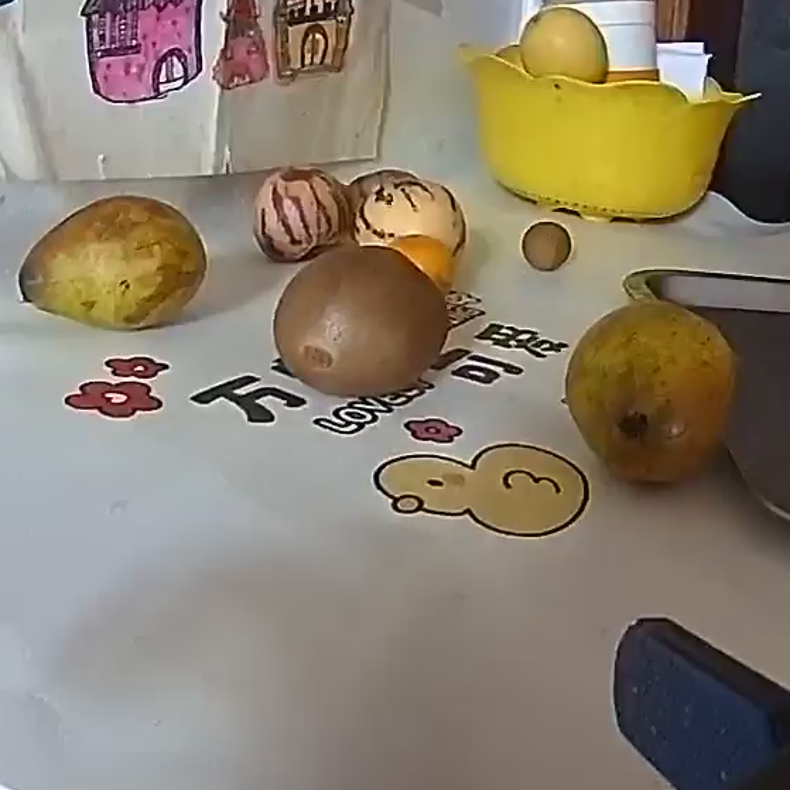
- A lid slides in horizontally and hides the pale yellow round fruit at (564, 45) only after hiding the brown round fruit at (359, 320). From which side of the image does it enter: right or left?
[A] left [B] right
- A
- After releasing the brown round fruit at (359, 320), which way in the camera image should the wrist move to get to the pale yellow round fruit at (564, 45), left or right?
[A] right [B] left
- A
